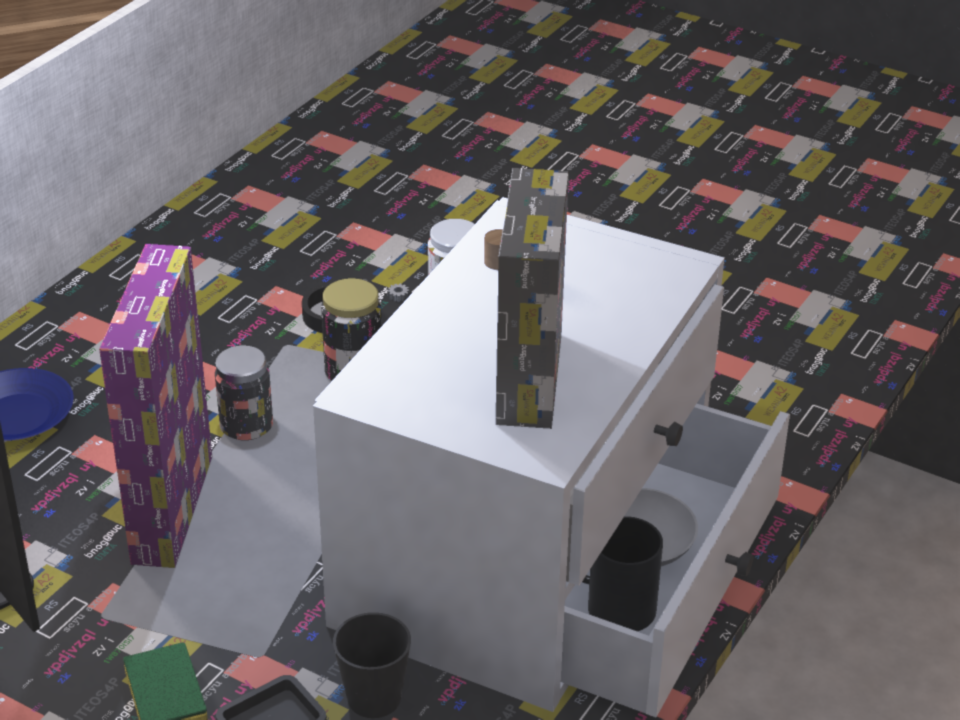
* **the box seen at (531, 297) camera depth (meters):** 1.79
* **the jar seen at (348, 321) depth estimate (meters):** 2.40
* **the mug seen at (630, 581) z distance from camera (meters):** 2.03
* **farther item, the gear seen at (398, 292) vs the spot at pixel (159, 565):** gear seen at (398, 292)
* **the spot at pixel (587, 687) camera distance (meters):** 2.01
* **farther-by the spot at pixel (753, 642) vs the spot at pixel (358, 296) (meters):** 0.84
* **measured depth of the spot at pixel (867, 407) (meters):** 2.45
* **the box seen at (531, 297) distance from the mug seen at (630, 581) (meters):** 0.41
